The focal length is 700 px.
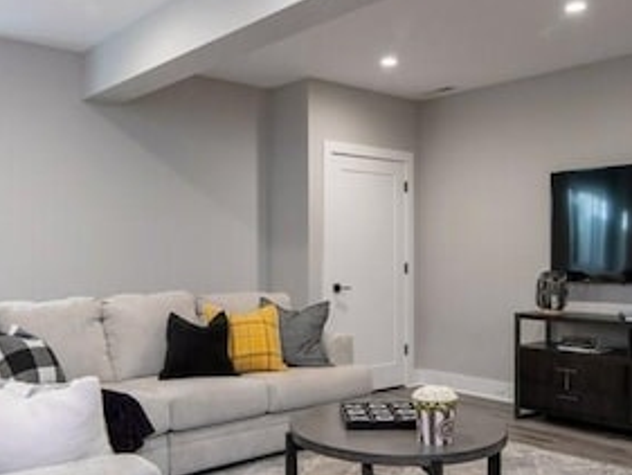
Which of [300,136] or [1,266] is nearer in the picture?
[1,266]

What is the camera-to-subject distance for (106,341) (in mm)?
3912

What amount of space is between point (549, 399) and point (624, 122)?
202 centimetres

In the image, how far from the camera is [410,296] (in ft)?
20.7

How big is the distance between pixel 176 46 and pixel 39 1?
801 millimetres

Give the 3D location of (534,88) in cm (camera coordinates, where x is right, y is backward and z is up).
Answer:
(170, -562, 115)

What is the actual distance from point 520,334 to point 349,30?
105 inches

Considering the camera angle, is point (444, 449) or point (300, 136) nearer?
point (444, 449)

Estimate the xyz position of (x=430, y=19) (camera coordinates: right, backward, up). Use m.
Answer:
(0.66, -4.18, 1.27)

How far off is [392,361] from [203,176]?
91.1 inches

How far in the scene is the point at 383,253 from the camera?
20.0 ft

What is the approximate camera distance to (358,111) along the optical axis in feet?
19.5

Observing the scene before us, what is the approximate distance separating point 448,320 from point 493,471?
127 inches

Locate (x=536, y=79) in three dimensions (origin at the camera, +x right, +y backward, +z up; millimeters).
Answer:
(1708, -5596, 1217)

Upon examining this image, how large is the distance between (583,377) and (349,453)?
2.70 metres

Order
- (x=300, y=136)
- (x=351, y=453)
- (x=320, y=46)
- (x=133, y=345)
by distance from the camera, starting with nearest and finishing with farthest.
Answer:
(x=351, y=453) → (x=133, y=345) → (x=320, y=46) → (x=300, y=136)

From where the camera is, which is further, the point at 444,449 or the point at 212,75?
the point at 212,75

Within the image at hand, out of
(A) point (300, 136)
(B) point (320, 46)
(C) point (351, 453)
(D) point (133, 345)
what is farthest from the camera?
(A) point (300, 136)

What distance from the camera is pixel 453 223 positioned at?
614 cm

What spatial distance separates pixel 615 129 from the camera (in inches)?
202

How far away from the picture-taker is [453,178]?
20.2 feet

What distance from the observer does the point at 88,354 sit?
3763mm

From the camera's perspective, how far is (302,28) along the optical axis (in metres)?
3.42
